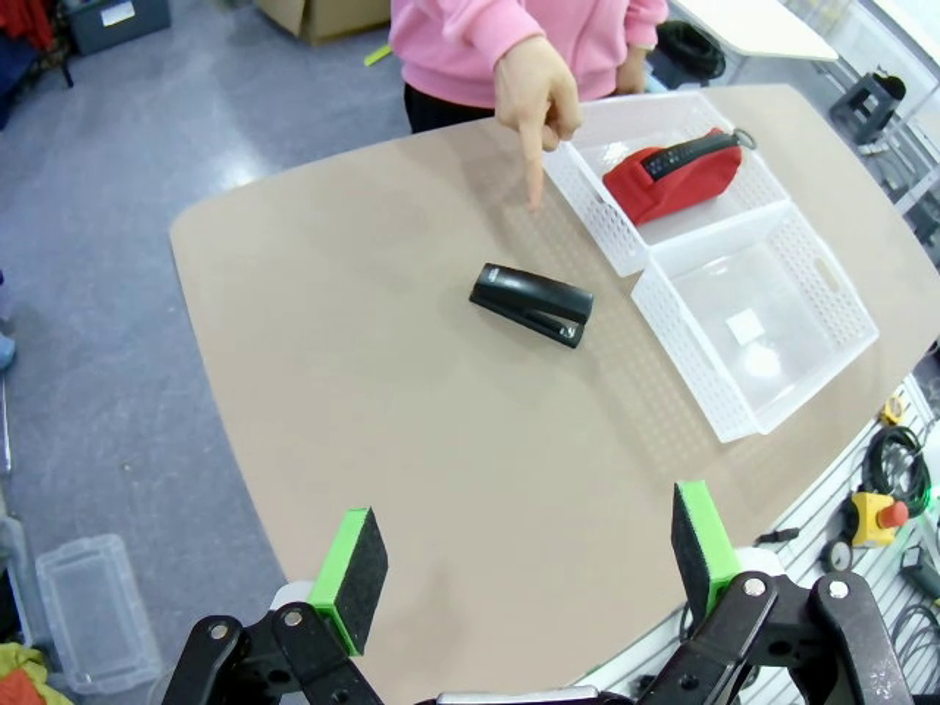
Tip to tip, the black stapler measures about 11.1 centimeters.
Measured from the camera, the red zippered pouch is 53.8 centimeters away.
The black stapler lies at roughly 50.0 centimeters from the camera.
